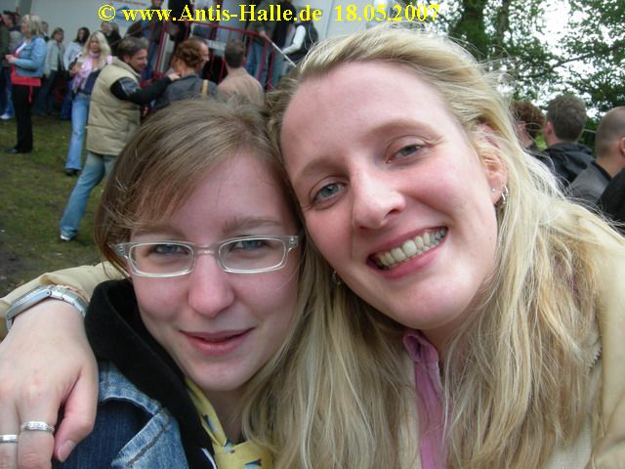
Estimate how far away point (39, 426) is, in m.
0.393
